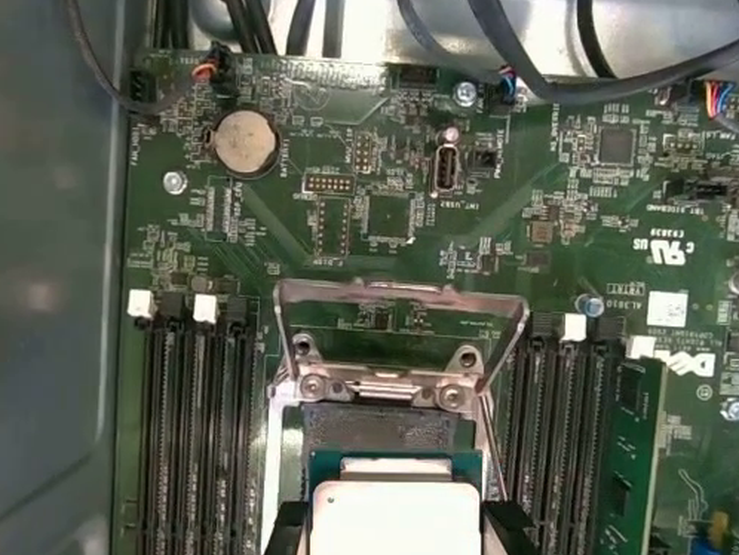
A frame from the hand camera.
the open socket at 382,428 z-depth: 19.5 cm
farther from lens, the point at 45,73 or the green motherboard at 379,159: the green motherboard at 379,159
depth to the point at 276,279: 19.9 cm
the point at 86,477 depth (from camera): 18.6 cm
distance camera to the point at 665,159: 20.0 cm
